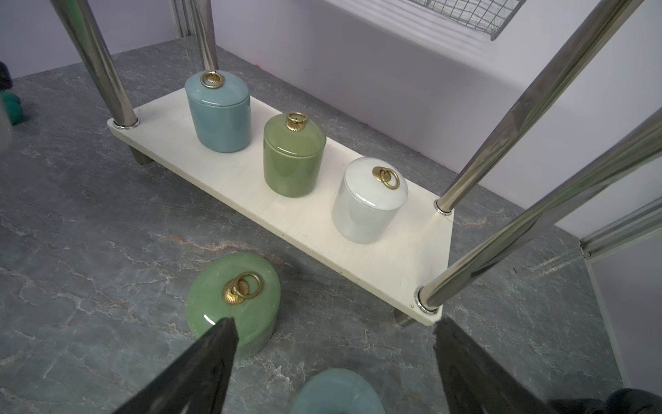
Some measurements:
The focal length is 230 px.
(1) Turn the photo upside down with a half-turn. Is the glossy white ceramic canister located at (373, 191) then to the left or right of the pale blue canister located at (217, 92)? Return JSON.
Solution: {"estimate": "left"}
(2) If the glossy white ceramic canister located at (373, 191) were slid straight toward the pale blue canister located at (217, 92), would it move right or left across the image? Return JSON.
Solution: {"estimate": "left"}
